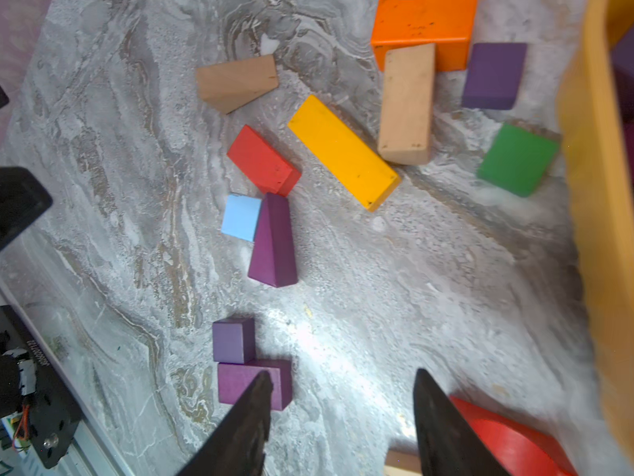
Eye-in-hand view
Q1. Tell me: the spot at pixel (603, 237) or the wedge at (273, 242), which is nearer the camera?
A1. The spot at pixel (603, 237)

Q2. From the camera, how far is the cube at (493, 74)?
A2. About 148 millimetres

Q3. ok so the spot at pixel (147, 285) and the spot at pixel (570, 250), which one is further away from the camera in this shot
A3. The spot at pixel (147, 285)

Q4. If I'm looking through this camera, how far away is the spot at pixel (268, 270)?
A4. About 188 millimetres

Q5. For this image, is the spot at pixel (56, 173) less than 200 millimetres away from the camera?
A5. Nope

